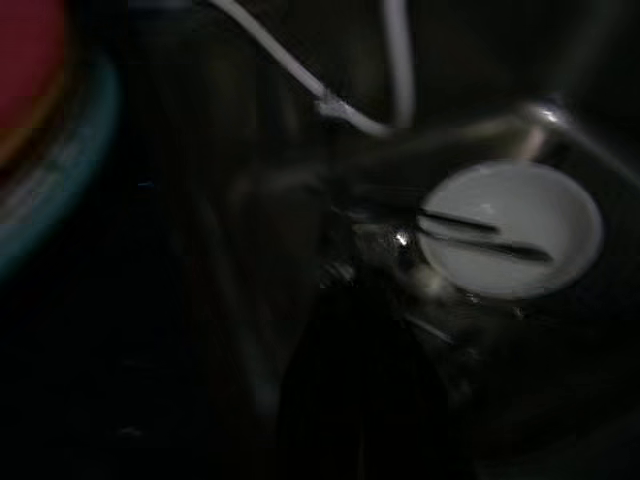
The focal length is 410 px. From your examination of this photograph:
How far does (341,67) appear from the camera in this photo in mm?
384

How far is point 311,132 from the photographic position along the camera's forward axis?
0.42 meters

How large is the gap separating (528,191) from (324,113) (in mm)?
216

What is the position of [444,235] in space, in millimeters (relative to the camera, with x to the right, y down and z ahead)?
(120, -5, 412)

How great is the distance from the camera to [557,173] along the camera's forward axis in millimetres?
396

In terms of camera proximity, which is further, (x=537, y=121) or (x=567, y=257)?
(x=537, y=121)

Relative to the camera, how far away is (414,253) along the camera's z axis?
0.40 meters

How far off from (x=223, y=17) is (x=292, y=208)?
0.602 ft

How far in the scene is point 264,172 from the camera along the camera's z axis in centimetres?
42.7

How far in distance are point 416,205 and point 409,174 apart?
0.156 ft

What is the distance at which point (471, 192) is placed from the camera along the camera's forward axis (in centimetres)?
42.5

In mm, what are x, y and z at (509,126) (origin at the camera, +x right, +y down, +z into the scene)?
(234, -144, 518)

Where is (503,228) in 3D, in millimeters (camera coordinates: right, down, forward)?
(176, -12, 405)

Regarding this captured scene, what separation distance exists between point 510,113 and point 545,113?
45 millimetres

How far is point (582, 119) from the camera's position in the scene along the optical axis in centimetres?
51.0

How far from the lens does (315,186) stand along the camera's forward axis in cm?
43.4

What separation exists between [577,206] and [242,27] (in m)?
0.33

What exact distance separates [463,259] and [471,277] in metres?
0.02

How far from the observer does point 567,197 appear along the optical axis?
1.268 feet
